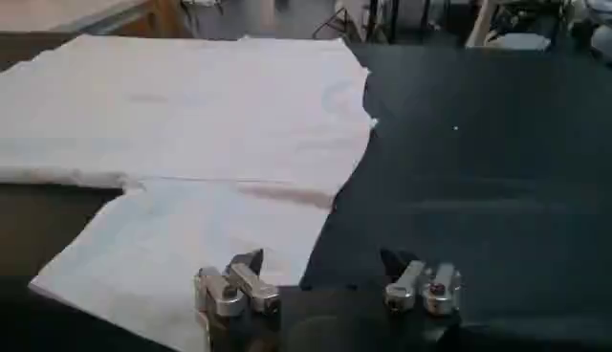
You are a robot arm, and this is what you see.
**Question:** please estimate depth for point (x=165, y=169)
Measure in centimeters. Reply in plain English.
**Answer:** Measured from the camera, point (x=165, y=169) is 33.2 centimeters away.

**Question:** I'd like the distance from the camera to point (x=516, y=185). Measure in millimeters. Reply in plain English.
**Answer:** From where the picture was taken, point (x=516, y=185) is about 334 millimeters away.

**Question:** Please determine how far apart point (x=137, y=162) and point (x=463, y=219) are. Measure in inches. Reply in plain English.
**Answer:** The Euclidean distance from point (x=137, y=162) to point (x=463, y=219) measures 13.5 inches.

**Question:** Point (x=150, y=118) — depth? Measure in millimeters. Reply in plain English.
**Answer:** Looking through the camera, point (x=150, y=118) is about 416 millimeters away.

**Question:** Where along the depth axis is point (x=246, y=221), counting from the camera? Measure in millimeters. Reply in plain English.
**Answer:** From the lens, point (x=246, y=221) is about 281 millimeters away.

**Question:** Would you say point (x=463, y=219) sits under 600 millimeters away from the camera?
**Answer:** Yes.

